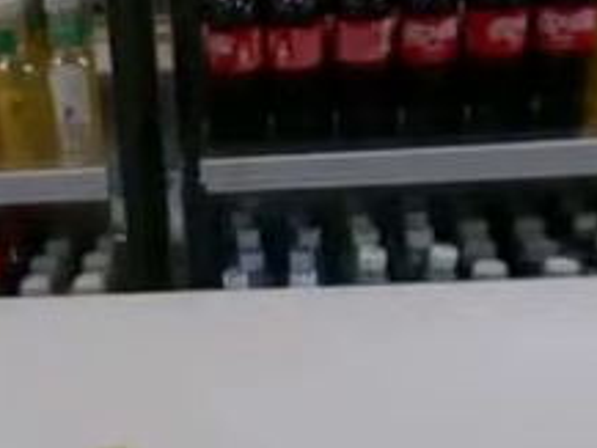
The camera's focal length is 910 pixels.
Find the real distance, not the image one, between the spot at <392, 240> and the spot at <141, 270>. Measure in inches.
Roughly 14.6 inches.
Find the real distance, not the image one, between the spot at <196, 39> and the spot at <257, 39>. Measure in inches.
Roughly 2.7 inches.
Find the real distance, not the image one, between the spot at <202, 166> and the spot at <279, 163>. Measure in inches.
Roughly 3.4 inches.
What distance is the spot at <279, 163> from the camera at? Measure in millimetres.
Roughly 1049 millimetres.
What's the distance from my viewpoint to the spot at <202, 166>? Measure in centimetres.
Roughly 103.6 centimetres.
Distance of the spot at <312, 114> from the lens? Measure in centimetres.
Roughly 107.4 centimetres.
